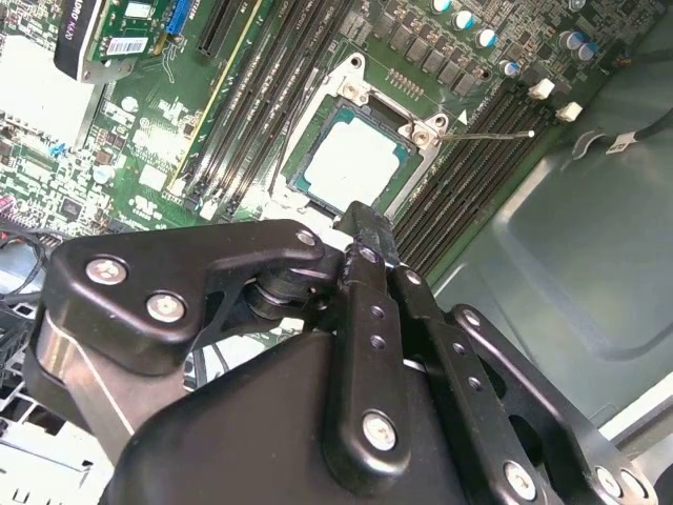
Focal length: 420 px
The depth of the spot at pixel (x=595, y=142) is 8.4 inches.
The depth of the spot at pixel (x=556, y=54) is 8.6 inches.
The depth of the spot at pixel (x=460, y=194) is 9.9 inches.
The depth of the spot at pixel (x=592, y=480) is 3.1 inches.
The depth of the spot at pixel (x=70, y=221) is 10.2 inches.
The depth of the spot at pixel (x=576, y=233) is 7.7 inches.
